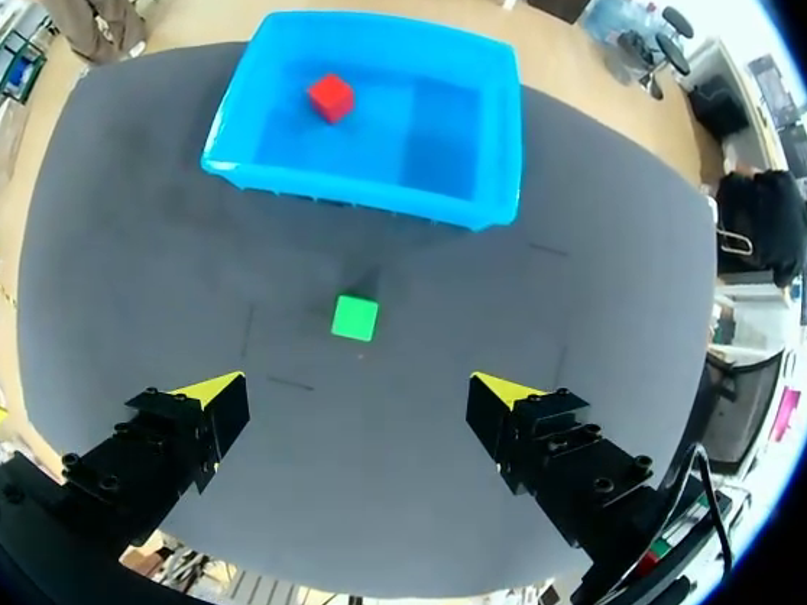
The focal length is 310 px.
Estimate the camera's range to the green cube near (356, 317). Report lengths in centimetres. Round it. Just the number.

22

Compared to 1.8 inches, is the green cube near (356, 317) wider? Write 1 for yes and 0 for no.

0

